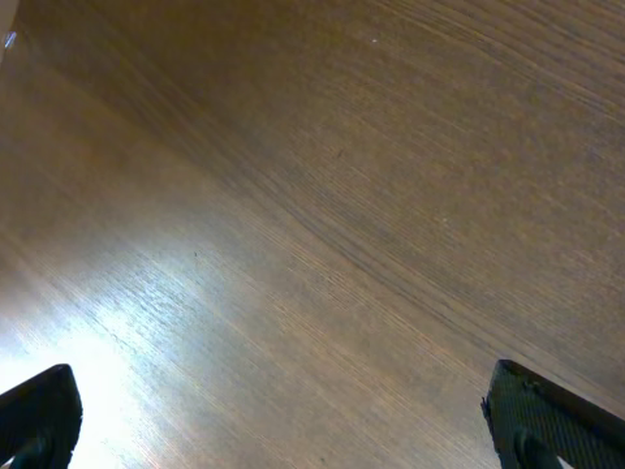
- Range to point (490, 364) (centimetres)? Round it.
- The depth is 30 centimetres.
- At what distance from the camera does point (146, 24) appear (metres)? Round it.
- 0.36 metres.
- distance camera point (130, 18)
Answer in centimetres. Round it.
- 36 centimetres or so.
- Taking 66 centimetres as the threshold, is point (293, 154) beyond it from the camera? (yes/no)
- no
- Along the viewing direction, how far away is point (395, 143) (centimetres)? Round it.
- 30 centimetres.
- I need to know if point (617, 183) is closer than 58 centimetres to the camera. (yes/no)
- yes
